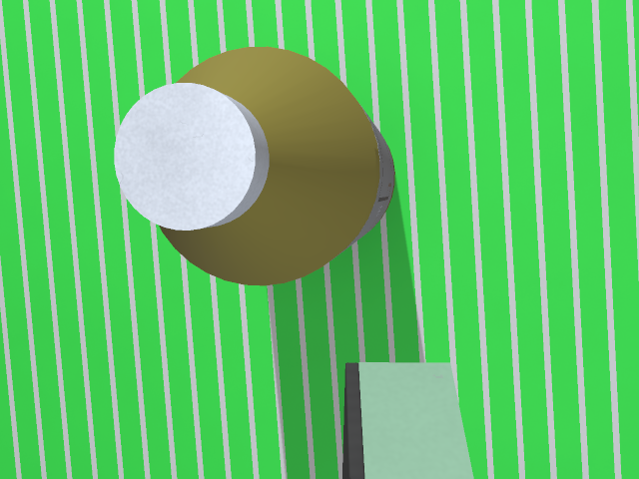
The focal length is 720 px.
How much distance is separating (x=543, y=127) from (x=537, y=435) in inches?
5.88

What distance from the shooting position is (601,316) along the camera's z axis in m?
0.343

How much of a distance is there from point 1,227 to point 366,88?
208 millimetres

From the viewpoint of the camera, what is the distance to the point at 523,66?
1.115 feet

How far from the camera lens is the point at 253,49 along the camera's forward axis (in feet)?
0.672

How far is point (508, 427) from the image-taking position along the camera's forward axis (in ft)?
1.156

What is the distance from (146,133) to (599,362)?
273 mm

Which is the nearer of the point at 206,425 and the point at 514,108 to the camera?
the point at 514,108

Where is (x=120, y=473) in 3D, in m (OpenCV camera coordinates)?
(-0.107, 0.126, 0.383)

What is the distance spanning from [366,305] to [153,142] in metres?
0.226

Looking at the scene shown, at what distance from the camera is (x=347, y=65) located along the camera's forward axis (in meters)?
0.352

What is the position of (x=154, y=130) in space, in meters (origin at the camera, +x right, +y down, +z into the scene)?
(-0.034, -0.022, 0.146)

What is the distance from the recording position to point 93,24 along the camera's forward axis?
369mm

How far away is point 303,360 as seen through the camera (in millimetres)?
365

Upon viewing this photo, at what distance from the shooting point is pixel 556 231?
34.3 centimetres

